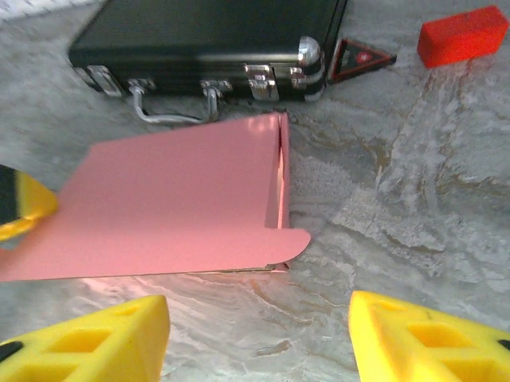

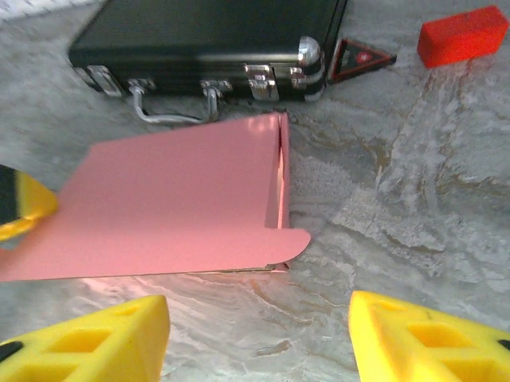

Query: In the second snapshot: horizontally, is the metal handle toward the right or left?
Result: Left.
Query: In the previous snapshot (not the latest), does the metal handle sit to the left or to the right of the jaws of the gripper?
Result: Left.
